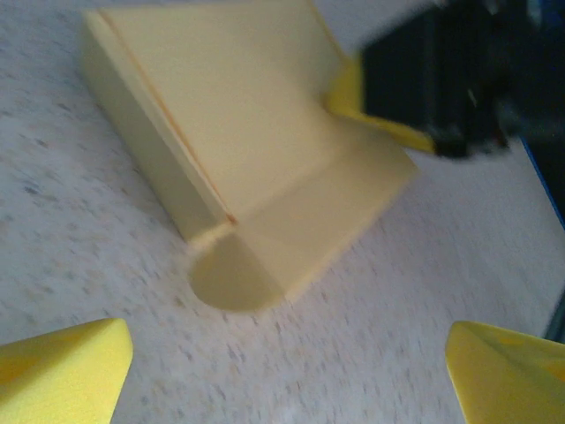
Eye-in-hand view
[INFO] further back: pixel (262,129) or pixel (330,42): pixel (330,42)
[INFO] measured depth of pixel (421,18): 15.7 cm
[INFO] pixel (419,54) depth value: 15.8 cm
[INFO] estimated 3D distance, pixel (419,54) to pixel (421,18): 1.6 cm
